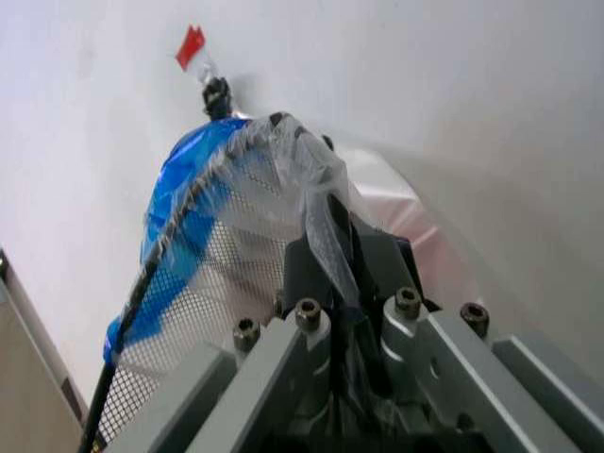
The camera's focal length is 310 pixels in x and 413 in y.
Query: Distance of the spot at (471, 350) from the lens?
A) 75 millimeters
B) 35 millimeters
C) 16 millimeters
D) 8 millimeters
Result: A
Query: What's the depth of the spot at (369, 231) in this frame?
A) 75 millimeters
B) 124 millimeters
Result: B
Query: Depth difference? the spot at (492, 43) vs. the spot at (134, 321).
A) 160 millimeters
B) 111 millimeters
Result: B
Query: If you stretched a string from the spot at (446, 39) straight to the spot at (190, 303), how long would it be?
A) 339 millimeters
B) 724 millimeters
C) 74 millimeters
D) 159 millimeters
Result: A
